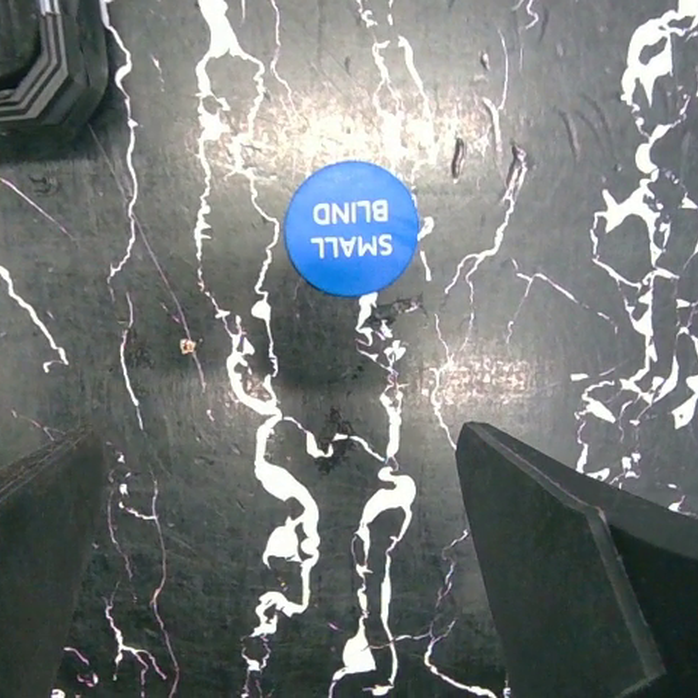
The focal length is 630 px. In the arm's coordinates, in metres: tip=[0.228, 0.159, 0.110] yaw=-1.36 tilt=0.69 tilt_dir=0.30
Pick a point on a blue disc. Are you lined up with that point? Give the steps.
Blue disc: at (351, 217)
Spot straight below the gripper: (283, 354)
Gap right in the picture ≈ 0.025 m
Gap up in the picture ≈ 0.052 m
Picture right, in the arm's axes = (cos(yaw), sin(yaw)) = (cos(-1.36), sin(-1.36)) = (0.209, -0.978)
Picture up, in the arm's axes = (-sin(yaw), cos(yaw)) = (0.978, 0.209)
Move = gap right × picture right + gap up × picture up = 0.025 × (0.209, -0.978) + 0.052 × (0.978, 0.209) = (0.056, -0.014) m
Goal = tip + move = (0.228, 0.159) + (0.056, -0.014) = (0.284, 0.145) m
Distance to move = √(0.056² + (-0.014)²) = 0.058 m
Lined up (within 0.02 m)? 0.058 ≥ 0.02, so no
